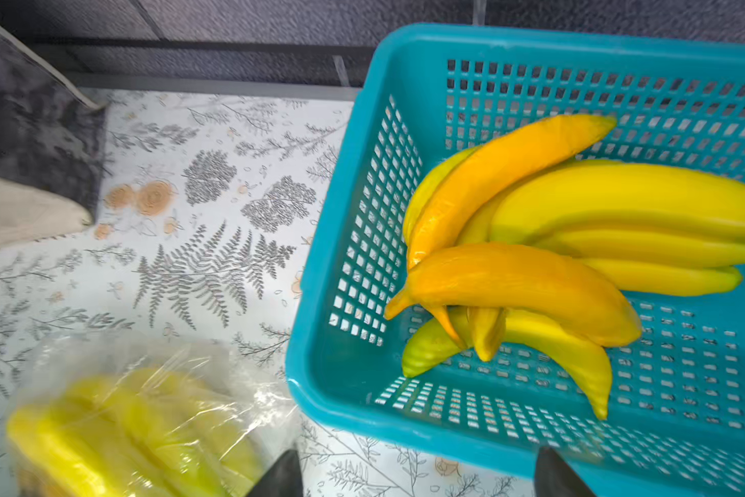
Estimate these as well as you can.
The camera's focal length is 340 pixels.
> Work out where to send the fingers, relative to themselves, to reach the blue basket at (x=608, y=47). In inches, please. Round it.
5 in to the right; 4 in up; 8 in forward.
